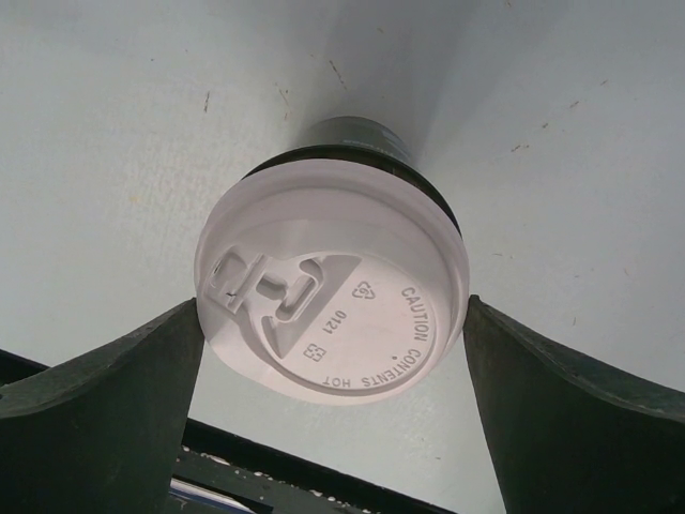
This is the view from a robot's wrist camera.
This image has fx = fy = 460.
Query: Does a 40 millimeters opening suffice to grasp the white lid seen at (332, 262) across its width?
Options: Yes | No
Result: No
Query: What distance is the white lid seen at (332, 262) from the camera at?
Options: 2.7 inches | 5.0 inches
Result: 5.0 inches
